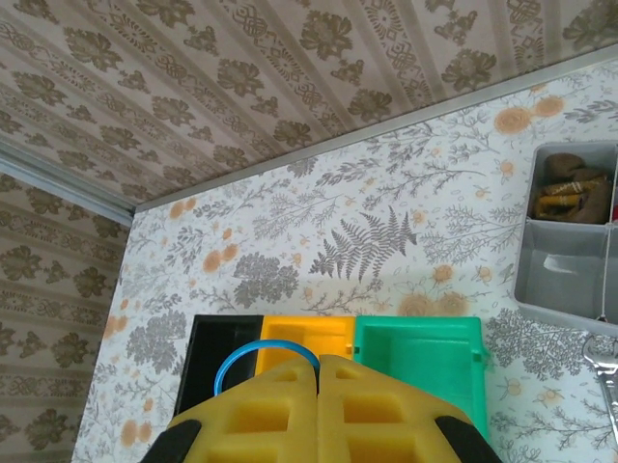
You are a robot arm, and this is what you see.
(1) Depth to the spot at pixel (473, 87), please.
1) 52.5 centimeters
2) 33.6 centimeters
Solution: 1
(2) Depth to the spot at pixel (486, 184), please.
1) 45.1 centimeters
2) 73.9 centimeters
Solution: 1
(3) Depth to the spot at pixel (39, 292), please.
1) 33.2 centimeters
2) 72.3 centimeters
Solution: 2
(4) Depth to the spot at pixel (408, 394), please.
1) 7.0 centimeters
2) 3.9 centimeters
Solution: 1
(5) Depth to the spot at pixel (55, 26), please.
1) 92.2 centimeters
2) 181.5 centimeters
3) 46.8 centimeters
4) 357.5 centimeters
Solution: 3
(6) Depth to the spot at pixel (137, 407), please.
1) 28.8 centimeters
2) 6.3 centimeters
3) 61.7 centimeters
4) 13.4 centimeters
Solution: 3
